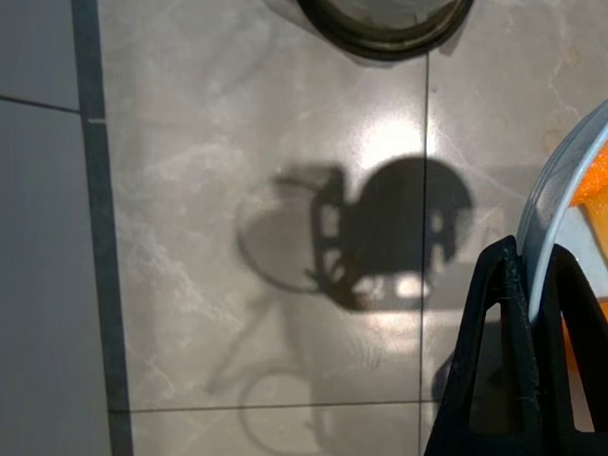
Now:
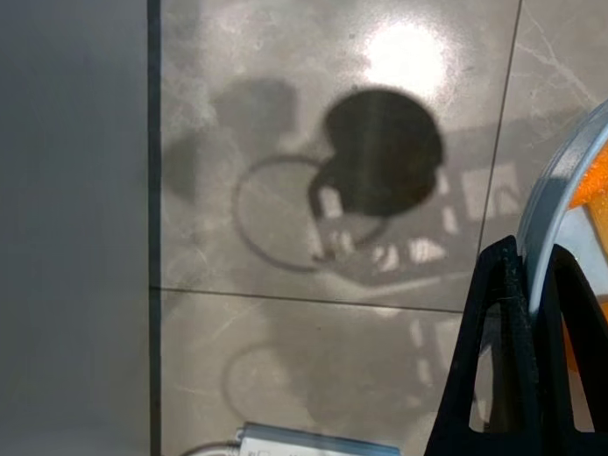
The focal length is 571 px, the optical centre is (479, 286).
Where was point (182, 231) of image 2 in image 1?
[146, 357]
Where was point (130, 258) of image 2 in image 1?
[84, 394]
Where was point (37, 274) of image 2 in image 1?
out of view
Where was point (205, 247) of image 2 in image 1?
[167, 369]
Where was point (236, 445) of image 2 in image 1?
out of view
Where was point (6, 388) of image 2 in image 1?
out of view
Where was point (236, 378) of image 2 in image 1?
out of view
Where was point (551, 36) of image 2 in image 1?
[462, 144]
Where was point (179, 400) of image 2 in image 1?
out of view
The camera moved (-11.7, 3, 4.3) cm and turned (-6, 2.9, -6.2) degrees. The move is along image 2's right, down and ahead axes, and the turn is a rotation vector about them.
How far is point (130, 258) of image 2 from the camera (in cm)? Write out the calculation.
Match in image 1: (84, 394)
Lens distortion: too large to triangulate
Estimated depth ~ 50.4 cm
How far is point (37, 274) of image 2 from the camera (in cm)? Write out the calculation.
Match in image 1: out of view, so can't triangulate
Estimated depth ~ 34.6 cm
